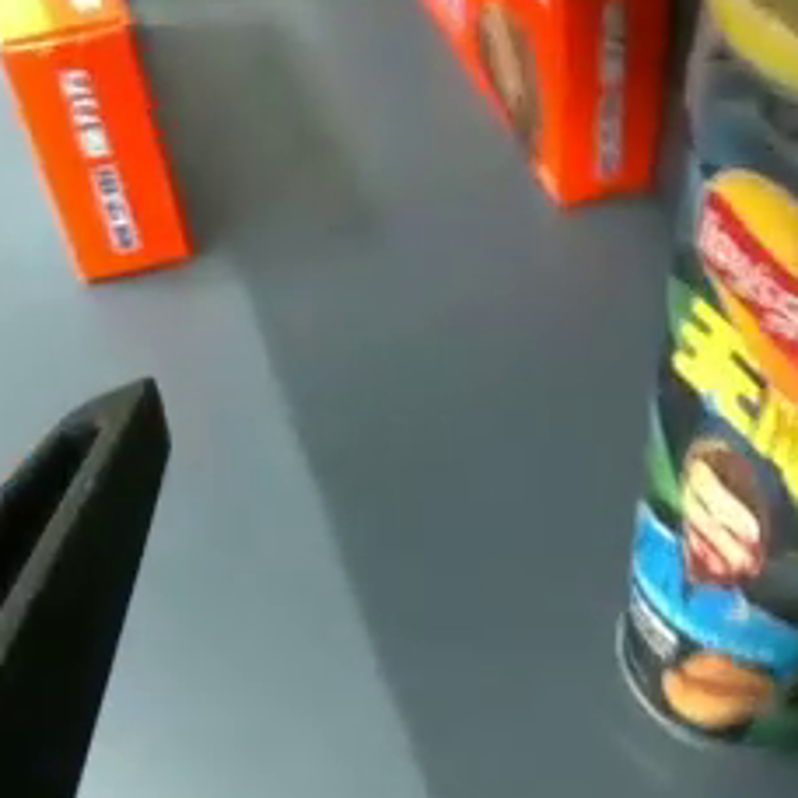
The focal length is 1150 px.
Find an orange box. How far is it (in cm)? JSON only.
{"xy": [57, 19], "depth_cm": 35.9}
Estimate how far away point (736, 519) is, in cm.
24.3
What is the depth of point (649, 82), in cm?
42.4
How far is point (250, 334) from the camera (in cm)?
42.9
